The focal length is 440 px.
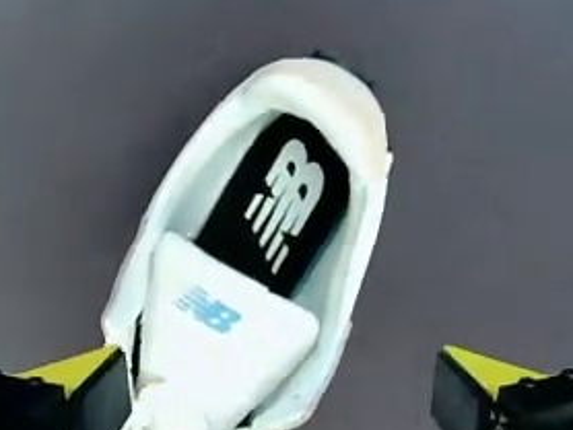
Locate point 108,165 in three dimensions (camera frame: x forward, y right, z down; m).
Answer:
(0.253, -0.110, -0.030)

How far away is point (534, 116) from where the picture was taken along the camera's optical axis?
0.25 m

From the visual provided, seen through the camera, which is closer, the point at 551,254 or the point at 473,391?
the point at 473,391

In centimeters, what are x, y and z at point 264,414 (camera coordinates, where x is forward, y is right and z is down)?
(15.9, -0.8, 7.9)

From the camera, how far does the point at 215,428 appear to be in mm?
167

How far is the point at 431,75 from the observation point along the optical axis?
246 mm

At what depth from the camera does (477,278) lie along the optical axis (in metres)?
0.25

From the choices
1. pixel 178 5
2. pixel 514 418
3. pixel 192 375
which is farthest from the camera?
pixel 178 5

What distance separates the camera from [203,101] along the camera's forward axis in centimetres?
25.0

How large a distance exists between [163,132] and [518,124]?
0.22m

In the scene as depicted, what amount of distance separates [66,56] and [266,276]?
19.5 cm

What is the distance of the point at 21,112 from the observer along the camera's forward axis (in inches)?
9.92

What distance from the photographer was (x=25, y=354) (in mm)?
260

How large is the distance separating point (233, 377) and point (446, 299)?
5.86 inches

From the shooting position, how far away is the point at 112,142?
25.2cm

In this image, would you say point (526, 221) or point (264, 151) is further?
point (526, 221)

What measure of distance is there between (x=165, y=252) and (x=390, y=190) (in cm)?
14.0
